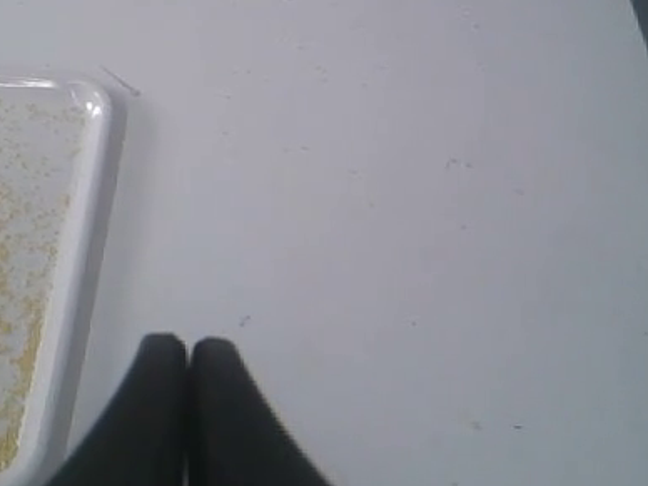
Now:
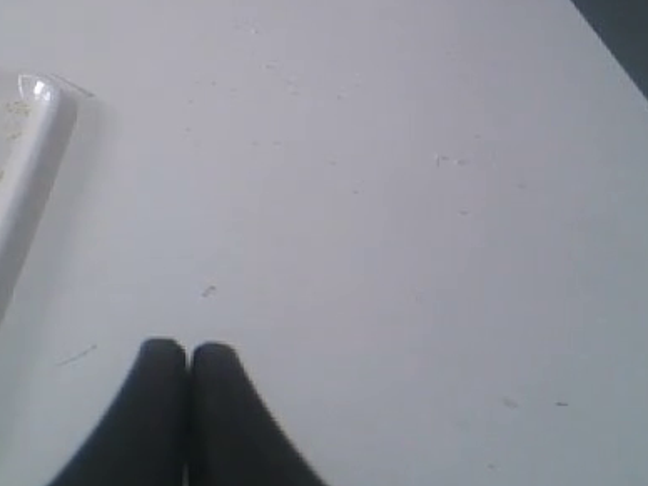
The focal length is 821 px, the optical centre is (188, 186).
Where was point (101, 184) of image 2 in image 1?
[153, 204]
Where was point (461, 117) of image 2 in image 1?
[478, 104]
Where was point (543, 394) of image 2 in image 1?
[508, 415]
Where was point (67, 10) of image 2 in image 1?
out of view
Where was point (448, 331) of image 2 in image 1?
[439, 355]
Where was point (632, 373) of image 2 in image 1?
[583, 392]
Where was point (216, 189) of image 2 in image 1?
[251, 206]
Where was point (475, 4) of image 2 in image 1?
out of view
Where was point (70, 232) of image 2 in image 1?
[131, 261]
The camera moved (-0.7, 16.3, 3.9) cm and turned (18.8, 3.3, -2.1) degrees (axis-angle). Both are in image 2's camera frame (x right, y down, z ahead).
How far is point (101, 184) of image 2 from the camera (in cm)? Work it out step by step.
Same point in image 1: (153, 204)
Lens distortion: small
With the camera's turn undone = (153, 204) rotated by (-18.8, -3.3, 2.1) degrees = (95, 484)
Shift in y = 484 - 184 = 300 px
Pixels from centre = 484 - 186 = 298 px
Depth = (focal length * move down - pixels from centre * move ahead) / shift = (821 * 16.3 - 298 * 3.9) / 300 = (13382.3 - 1162.2) / 300 = 12220.1 / 300 = 40.7 cm
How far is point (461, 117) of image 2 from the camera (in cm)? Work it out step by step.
Same point in image 1: (478, 104)
Lens distortion: small
With the camera's turn undone = (478, 104) rotated by (-18.8, -3.3, 2.1) degrees = (429, 386)
Shift in y = 386 - 117 = 269 px
Pixels from centre = 386 - 186 = 200 px
Depth = (focal length * move down - pixels from centre * move ahead) / shift = (821 * 16.3 - 200 * 3.9) / 269 = (13382.3 - 780) / 269 = 12602.3 / 269 = 46.8 cm
